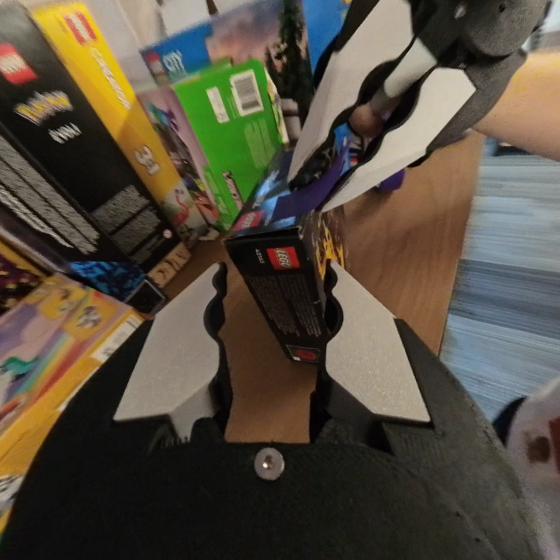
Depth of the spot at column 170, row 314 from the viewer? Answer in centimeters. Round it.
About 9 centimeters.

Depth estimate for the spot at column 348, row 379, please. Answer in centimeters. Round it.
About 7 centimeters.

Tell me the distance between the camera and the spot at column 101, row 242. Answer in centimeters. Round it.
About 25 centimeters.

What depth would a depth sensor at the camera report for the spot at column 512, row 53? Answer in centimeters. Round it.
About 14 centimeters.

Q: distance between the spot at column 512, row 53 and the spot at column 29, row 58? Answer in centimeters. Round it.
About 33 centimeters.

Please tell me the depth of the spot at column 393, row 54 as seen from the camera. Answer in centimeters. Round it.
About 13 centimeters.

